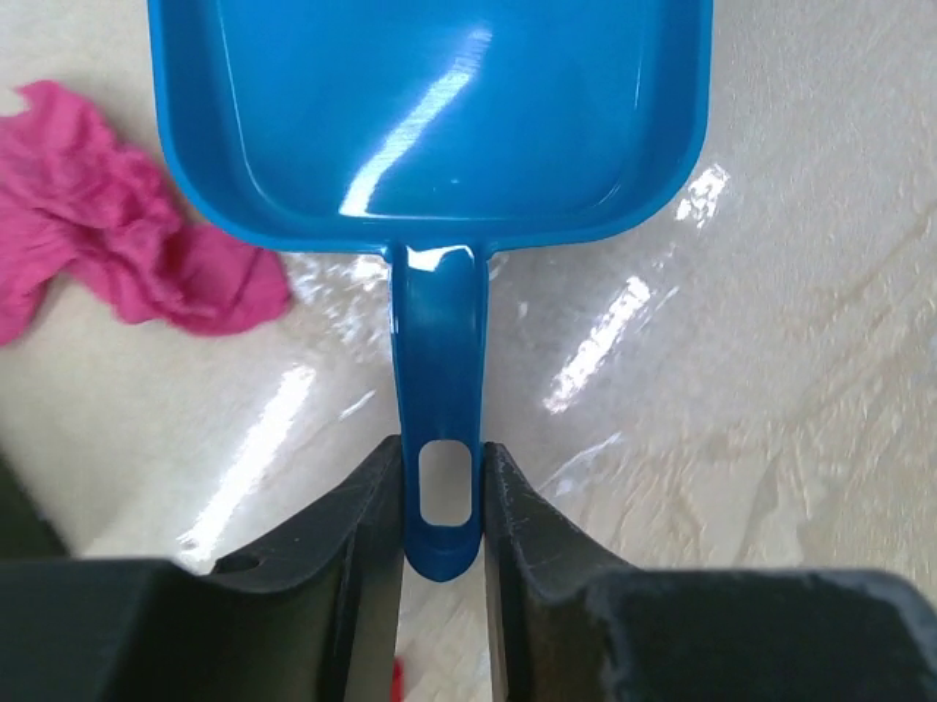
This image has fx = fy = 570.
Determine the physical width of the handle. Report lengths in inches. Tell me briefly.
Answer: The handle: about 0.8 inches.
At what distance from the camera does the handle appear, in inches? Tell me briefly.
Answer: Somewhere near 5.1 inches.
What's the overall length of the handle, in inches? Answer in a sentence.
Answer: I make the handle about 3.2 inches.
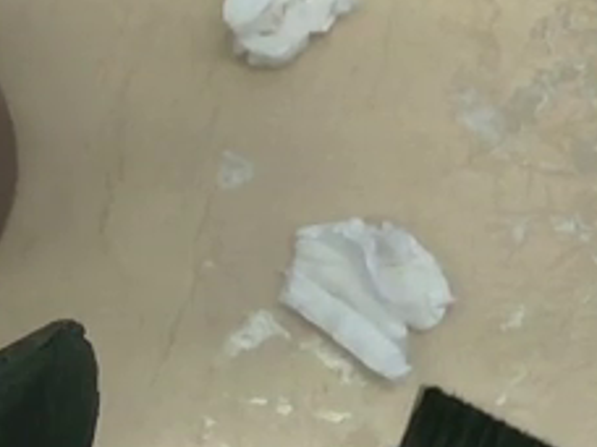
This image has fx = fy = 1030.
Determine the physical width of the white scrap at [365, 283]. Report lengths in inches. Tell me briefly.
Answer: The white scrap at [365, 283]: about 2.5 inches.
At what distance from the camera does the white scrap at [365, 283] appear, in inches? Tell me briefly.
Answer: Somewhere near 16.1 inches.
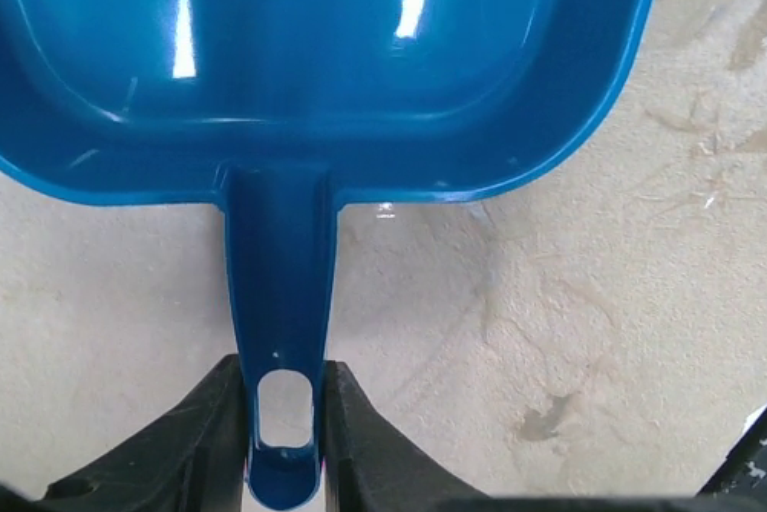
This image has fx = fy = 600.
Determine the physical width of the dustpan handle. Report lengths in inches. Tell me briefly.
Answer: The dustpan handle: about 0.7 inches.
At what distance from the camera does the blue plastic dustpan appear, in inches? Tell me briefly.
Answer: Somewhere near 4.6 inches.
